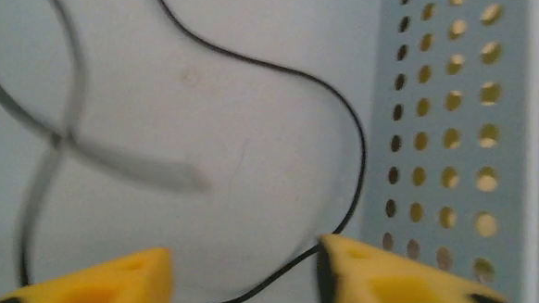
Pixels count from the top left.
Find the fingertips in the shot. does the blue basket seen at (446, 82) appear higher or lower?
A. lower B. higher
B
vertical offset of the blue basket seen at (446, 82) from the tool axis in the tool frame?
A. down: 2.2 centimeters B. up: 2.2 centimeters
B
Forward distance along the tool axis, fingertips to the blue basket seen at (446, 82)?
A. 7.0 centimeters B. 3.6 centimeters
A
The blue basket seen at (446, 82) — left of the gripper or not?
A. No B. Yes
A
